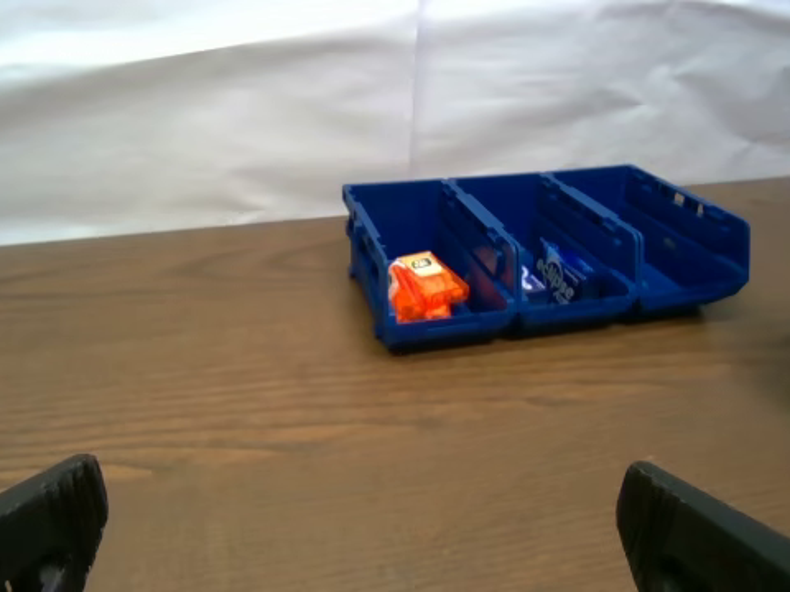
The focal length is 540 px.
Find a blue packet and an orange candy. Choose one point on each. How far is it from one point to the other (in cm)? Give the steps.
Blue packet: pixel (568, 273), depth ~ 43.6 cm
Orange candy: pixel (425, 288), depth ~ 40.8 cm
Gap in the image plane ~ 12.2 cm
Depth gap = 43.6 - 40.8 = 2.8 cm
Straight-line distance = sqrt(gap in the image plane**2 + depth gap**2) = sqrt(12.2**2 + 2.8**2) = 12.5 cm
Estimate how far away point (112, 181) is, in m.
0.55
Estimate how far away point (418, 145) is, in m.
0.59
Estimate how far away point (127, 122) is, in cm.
52.7
